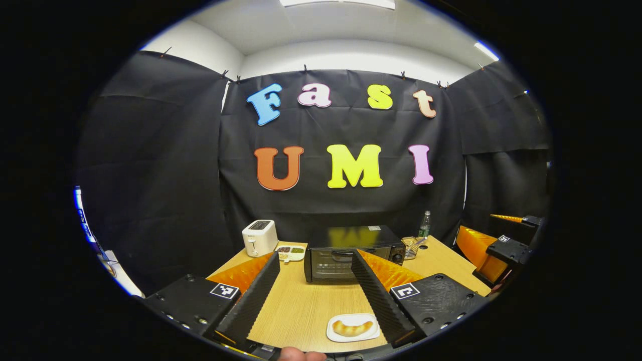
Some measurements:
How far off is the point at <224, 154> from whoever took this picture? Use a full sentence. The range from the camera to the point at <224, 154> is 940 mm.
Is the white toaster at <259, 237> less than 910 mm from the camera? Return a boolean. True
Which is nearer in depth, the green bottle at <425, 225> or the point at <342, 97>? Use a full sentence. In this photo, of the green bottle at <425, 225> and the point at <342, 97>, the one closer to the camera is the green bottle at <425, 225>.
Tell me how far into the scene the black electric oven at <348, 251> sits, measured from the camera. Use a full sentence. The distance from the camera to the black electric oven at <348, 251> is 456 mm.
Am I right that the point at <391, 75> is closer to the camera than the point at <203, 237>, or not? Return a boolean. False
Give the depth of the point at <199, 187> relative to the camera. Use a full sentence. Relative to the camera, the point at <199, 187> sits at a depth of 758 mm.
What depth would a depth sensor at the camera report for the point at <381, 101>? Use a full sentence. The distance between the lens and the point at <381, 101> is 941 mm.
